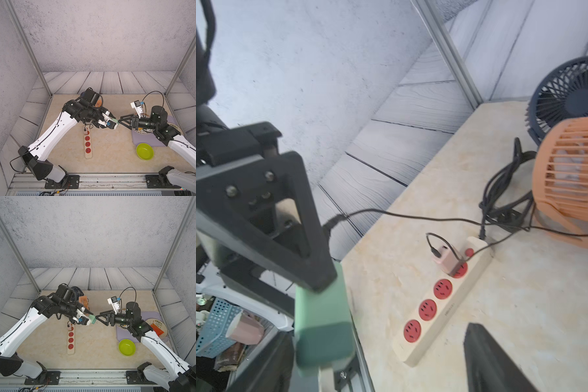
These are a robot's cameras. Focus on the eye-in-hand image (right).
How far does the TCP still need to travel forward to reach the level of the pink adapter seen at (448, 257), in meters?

0.245

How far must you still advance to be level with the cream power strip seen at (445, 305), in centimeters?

21.0

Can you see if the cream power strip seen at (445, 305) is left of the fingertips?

no

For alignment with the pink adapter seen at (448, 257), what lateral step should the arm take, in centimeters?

right by 13.7

